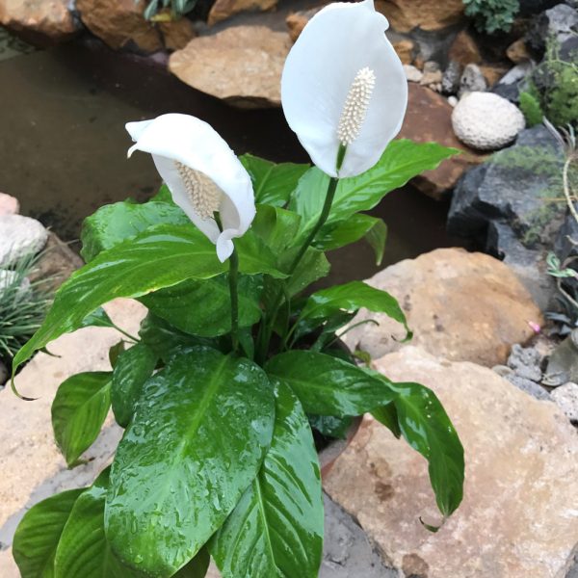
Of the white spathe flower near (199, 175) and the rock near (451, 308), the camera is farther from the rock.
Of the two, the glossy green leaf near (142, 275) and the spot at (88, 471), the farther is the spot at (88, 471).
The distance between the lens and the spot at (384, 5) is 2265 mm.
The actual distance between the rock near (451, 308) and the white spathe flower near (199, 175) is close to 927 mm.
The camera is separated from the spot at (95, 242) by 887 mm.
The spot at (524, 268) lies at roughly 1674 mm from the camera.
